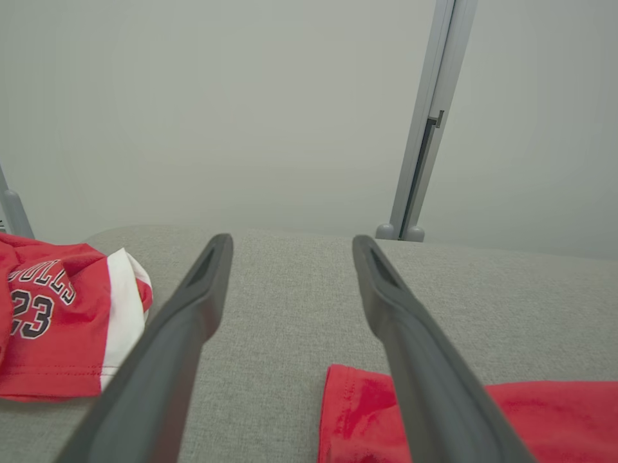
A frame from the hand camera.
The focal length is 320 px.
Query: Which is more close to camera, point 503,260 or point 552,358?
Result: point 552,358
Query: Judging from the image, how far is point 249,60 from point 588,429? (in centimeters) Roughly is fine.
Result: about 68 centimeters
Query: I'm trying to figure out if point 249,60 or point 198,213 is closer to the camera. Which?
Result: point 249,60
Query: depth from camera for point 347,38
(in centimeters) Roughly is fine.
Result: about 57 centimeters
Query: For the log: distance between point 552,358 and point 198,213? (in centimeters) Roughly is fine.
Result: about 72 centimeters
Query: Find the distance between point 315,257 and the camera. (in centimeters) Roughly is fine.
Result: about 39 centimeters
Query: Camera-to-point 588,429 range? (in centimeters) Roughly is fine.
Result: about 20 centimeters
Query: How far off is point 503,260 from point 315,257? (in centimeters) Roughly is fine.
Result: about 25 centimeters
